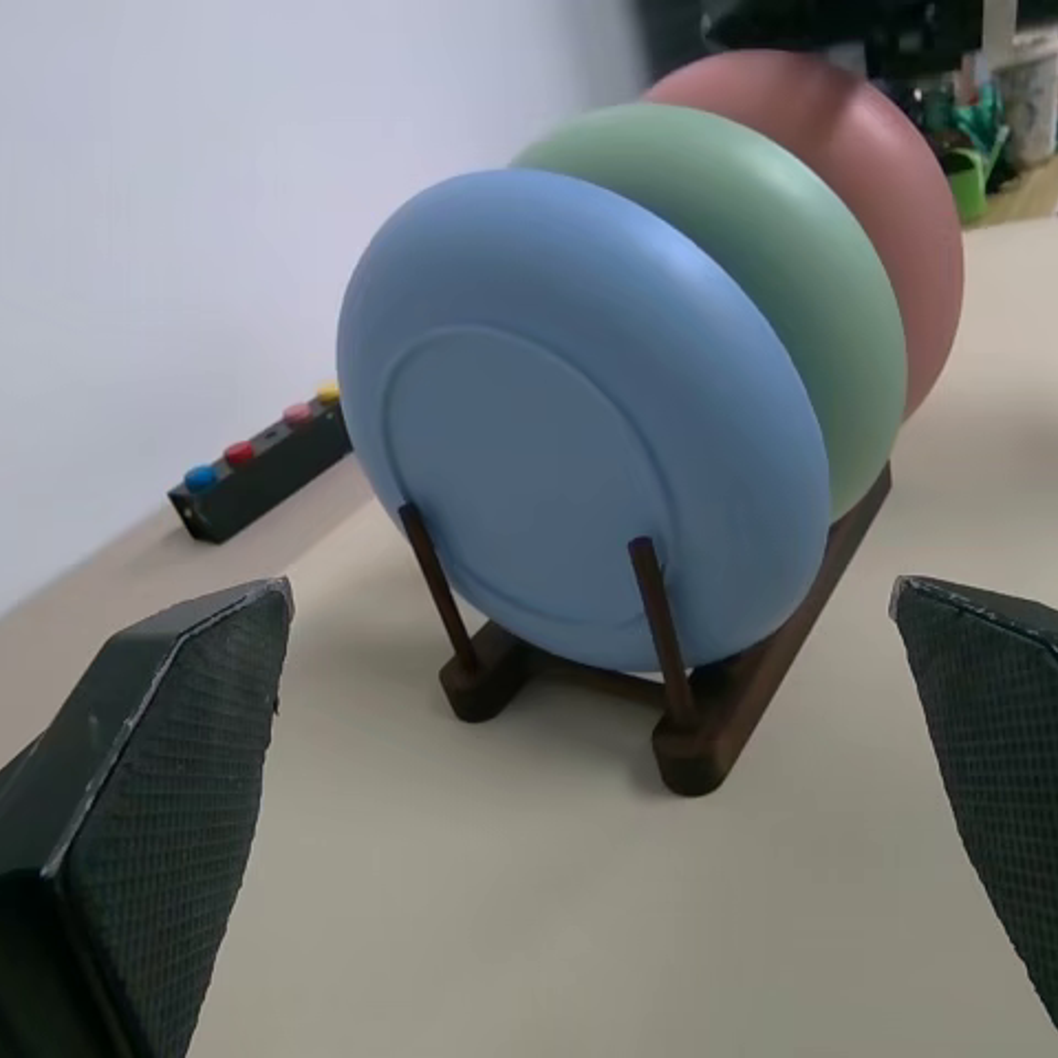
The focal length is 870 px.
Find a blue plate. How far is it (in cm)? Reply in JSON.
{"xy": [563, 380], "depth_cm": 24.6}
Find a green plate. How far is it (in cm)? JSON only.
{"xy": [695, 166], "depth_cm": 27.1}
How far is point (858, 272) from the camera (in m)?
0.27
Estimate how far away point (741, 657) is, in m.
0.32
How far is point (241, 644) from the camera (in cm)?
8.8
